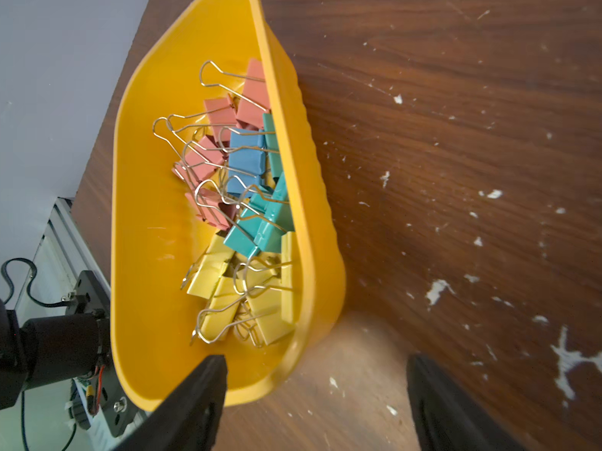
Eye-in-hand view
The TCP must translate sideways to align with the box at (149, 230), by 5.3 in to the left.
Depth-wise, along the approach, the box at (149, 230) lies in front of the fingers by 5.2 in.
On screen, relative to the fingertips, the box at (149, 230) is higher.
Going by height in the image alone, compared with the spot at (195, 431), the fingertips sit higher.
